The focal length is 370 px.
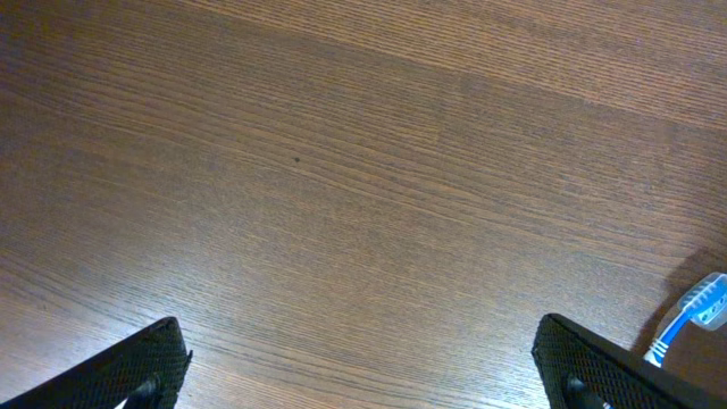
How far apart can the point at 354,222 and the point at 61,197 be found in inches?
9.90

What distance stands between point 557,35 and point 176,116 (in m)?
0.286

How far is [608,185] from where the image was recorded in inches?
10.13

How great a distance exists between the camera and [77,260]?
0.314 m

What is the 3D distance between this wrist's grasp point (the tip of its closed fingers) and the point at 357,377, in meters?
0.227

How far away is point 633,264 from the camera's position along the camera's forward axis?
10.29 inches

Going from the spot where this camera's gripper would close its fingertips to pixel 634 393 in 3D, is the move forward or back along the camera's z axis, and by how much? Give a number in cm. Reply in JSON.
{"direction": "back", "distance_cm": 3.2}

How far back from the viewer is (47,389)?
60 mm

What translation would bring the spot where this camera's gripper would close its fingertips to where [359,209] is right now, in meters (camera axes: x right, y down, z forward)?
(-0.003, -0.031, 0.185)

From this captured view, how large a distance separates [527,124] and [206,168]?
0.801 feet

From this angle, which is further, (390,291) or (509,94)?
(390,291)

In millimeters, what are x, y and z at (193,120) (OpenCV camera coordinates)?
(-134, -66, 288)

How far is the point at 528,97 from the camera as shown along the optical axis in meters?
0.257

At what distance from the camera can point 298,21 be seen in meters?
0.270

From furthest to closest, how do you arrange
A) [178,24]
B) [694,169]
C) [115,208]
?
[115,208] → [178,24] → [694,169]

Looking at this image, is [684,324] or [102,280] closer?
[684,324]

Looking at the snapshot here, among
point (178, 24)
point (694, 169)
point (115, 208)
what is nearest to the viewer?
point (694, 169)

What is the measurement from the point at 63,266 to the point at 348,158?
10.52 inches

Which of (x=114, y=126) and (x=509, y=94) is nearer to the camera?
(x=509, y=94)

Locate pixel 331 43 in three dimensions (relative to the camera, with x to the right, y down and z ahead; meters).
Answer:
(-0.024, -0.118, 0.269)

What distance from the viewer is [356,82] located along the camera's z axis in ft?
0.885

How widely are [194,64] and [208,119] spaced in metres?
0.043

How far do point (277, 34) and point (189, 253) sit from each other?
0.187m

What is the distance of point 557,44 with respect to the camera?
251mm

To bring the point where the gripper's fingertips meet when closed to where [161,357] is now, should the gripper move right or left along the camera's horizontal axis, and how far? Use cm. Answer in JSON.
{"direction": "left", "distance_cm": 4.6}

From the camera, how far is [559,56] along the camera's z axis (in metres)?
0.251

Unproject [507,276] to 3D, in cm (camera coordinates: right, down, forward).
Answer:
(10.6, 5.3, 27.4)
